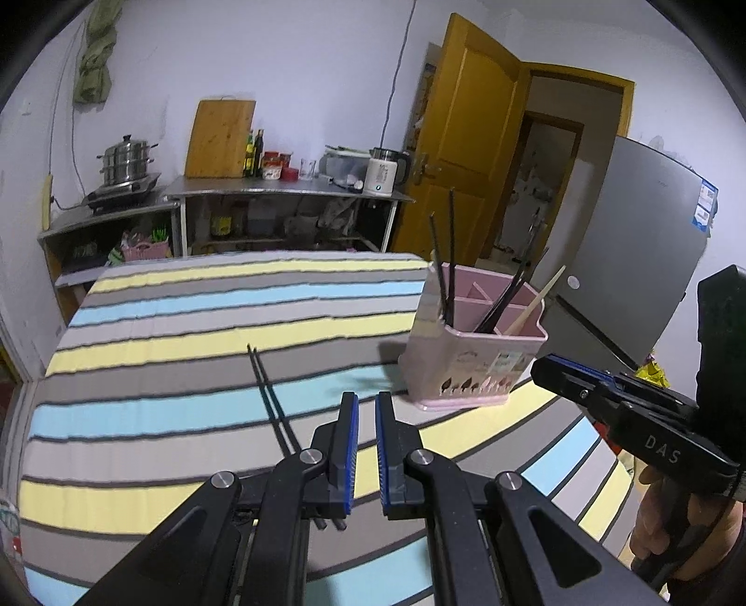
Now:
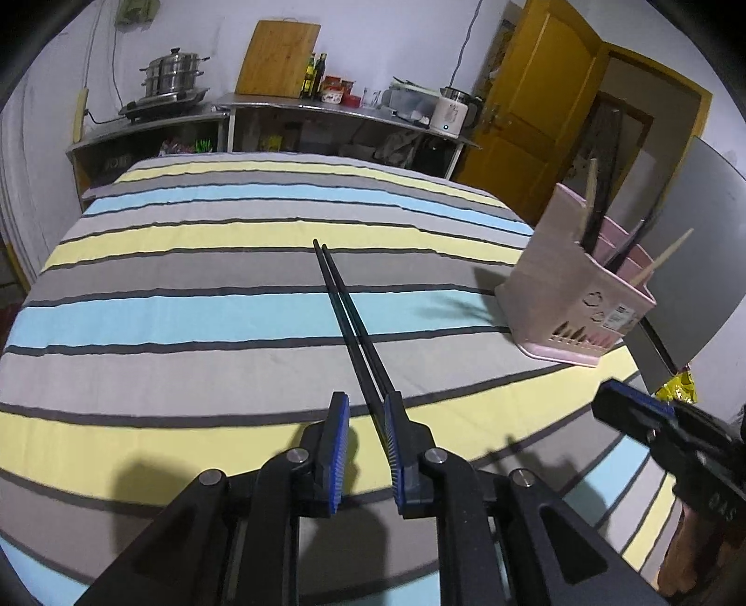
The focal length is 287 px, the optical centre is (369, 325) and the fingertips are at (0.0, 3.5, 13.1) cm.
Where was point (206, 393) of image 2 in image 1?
[185, 464]
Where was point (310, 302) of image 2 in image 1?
[247, 395]
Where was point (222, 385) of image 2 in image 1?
[194, 458]
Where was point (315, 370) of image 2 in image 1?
[252, 444]
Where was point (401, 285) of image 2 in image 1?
[313, 372]
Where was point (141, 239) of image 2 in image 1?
[122, 352]
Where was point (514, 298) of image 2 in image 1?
[409, 364]
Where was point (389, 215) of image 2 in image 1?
[308, 309]
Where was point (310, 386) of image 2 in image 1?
[250, 455]
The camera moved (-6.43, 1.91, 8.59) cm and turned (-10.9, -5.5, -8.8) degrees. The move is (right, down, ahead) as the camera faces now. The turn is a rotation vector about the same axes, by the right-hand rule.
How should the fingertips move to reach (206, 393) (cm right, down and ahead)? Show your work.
Same point in image 1: (185, 464)
Lens distortion: too large to triangulate
Depth by eye ≈ 14.4 cm
Right of the camera ≈ -9.4 cm
Down from the camera ≈ 4.0 cm
From the fingertips = (right, down, depth) − fingertips = (-9.4, 4.0, 14.4) − (0.0, 3.5, 13.1) = (-9.4, 0.5, 1.3) cm
Between the fingers? no
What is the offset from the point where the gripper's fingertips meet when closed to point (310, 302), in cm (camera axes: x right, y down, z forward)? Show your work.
Same point in image 1: (247, 395)
Lens distortion: too large to triangulate
Depth by eye ≈ 21.1 cm
Right of the camera = (x − centre x) × depth / focal length = (310 − 369) × 21.1 / 287 = -4.3 cm
Down from the camera = (y − centre y) × depth / focal length = (302 − 325) × 21.1 / 287 = -1.7 cm
From the fingertips = (right, down, depth) − fingertips = (-4.3, -1.7, 21.1) − (0.0, 3.5, 13.1) = (-4.3, -5.2, 8.0) cm
Between the fingers? no
